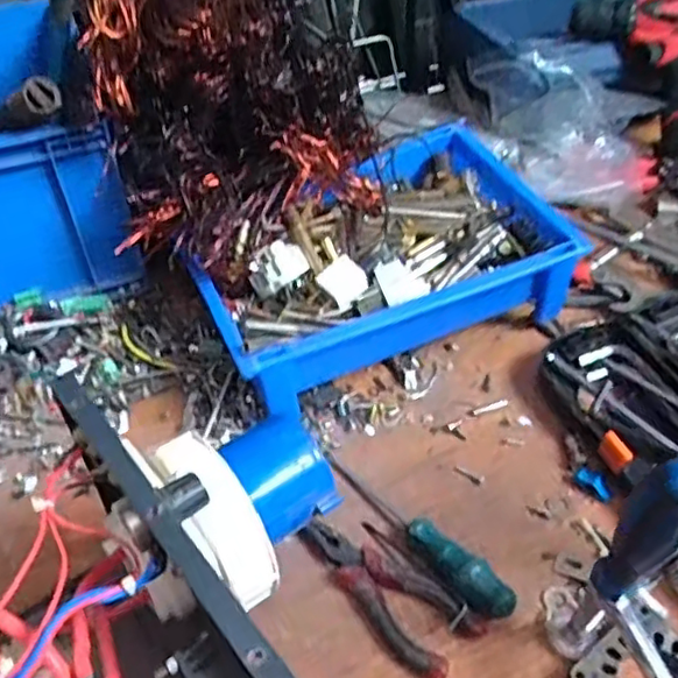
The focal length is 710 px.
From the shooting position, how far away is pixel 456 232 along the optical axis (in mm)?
612

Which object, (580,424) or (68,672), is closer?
(68,672)

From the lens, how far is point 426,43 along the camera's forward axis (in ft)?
3.684

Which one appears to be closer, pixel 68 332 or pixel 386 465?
pixel 386 465

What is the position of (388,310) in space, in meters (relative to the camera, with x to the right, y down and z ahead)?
(0.040, -0.023, 0.571)

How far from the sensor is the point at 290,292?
58.1 cm

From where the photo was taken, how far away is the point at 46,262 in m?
0.658

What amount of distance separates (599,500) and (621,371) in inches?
4.80

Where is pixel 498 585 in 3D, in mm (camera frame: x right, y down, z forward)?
(103, 160, 460)

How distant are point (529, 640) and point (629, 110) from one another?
0.643 m

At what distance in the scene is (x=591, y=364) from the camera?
59.8cm

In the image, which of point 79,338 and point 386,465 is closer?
point 386,465

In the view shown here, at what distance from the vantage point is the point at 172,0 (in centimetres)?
57.2

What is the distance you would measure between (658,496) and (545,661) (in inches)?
6.85

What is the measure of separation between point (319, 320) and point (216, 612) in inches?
12.26

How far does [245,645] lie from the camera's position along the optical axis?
10.54 inches

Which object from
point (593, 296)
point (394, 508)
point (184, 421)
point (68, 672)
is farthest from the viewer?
point (593, 296)

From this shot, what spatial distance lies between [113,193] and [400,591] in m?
0.413

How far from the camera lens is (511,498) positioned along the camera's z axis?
534mm

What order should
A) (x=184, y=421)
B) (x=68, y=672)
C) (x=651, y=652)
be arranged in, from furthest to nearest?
(x=184, y=421)
(x=651, y=652)
(x=68, y=672)

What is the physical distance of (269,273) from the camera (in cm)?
58.0

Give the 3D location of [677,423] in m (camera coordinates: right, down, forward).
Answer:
(0.261, 0.065, 0.546)

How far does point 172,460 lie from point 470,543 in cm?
23.4
